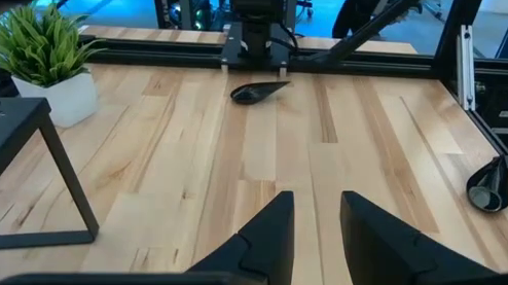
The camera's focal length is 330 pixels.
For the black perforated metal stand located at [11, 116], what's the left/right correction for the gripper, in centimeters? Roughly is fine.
19 cm to the left, more or less.
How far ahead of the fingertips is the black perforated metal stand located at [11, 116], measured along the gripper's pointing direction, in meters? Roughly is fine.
It's 0.11 m.
